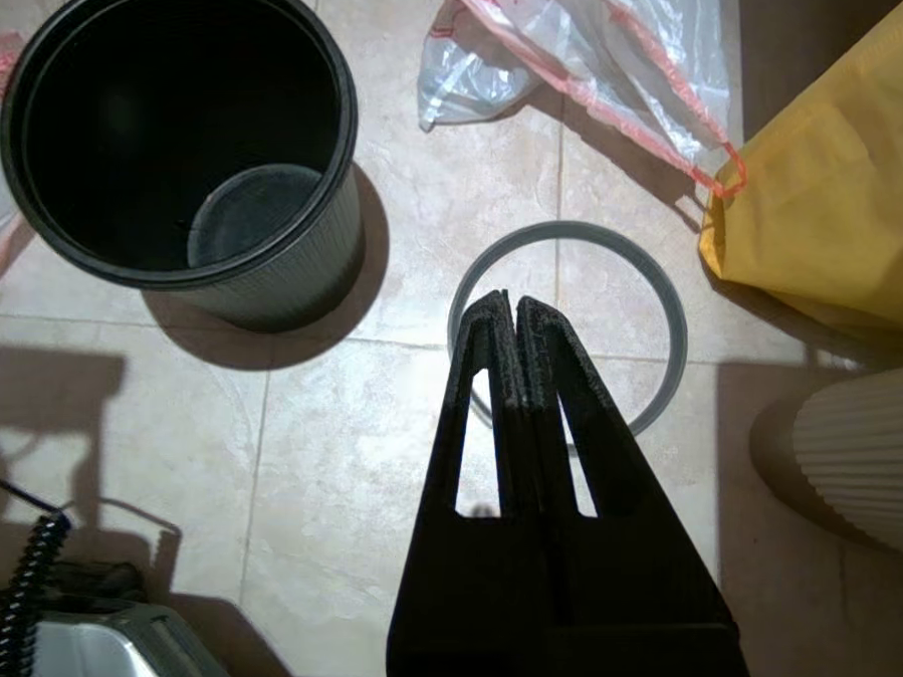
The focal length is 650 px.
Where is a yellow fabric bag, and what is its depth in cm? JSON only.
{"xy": [901, 161], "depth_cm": 47.6}
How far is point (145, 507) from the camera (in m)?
0.661
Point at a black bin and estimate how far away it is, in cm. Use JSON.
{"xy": [120, 100], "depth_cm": 54.3}
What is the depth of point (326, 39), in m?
0.472
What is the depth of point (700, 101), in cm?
59.6
